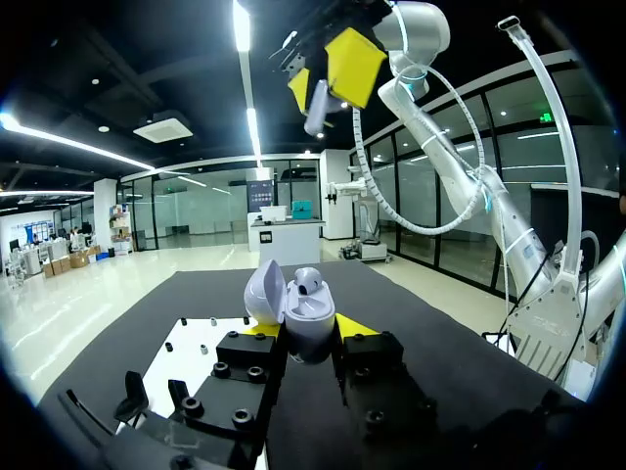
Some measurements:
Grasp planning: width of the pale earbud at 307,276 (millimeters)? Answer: 16 mm
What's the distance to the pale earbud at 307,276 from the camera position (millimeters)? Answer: 117 mm
